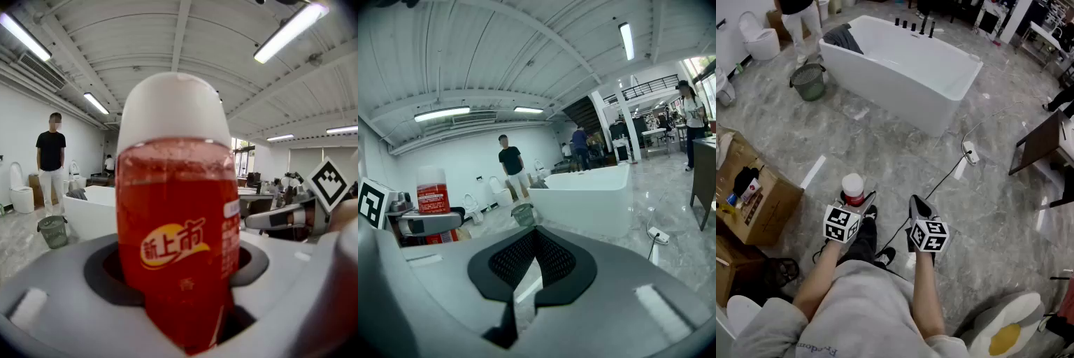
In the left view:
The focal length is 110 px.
I'd like to know the distance between the bottle seen at (177, 231) and the surface at (95, 127).
Answer: 549 cm
Let me check the distance from the surface at (167, 241) to the surface at (263, 169).
Answer: 724 cm
For this image, determine the depth of the surface at (95, 127).
Answer: 354 cm
Camera-to-surface at (255, 170) range?
Answer: 582 cm
Can you tell me whether the bottle seen at (177, 231) or the surface at (243, 204) is closer to the camera?
Answer: the bottle seen at (177, 231)
I want to know how far the surface at (99, 104) is from the camera.
Answer: 199 cm
